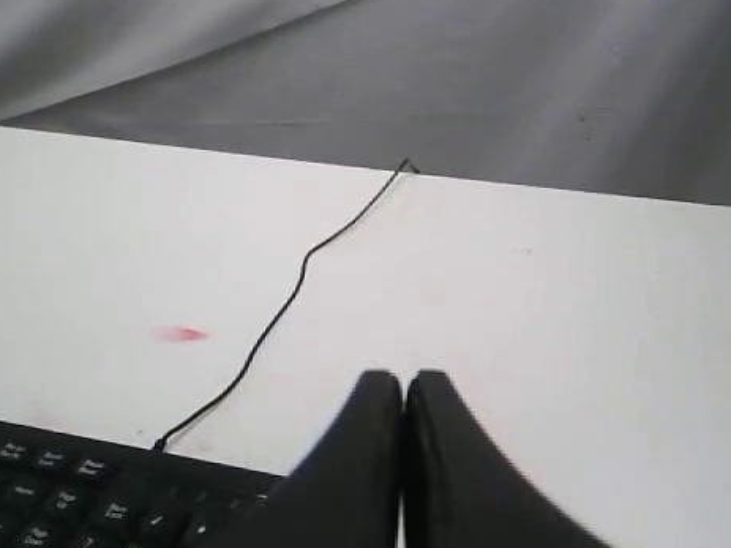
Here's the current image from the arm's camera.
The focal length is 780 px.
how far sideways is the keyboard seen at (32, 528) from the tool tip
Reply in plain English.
0.141 m left.

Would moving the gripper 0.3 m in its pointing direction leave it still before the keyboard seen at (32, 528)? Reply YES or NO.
NO

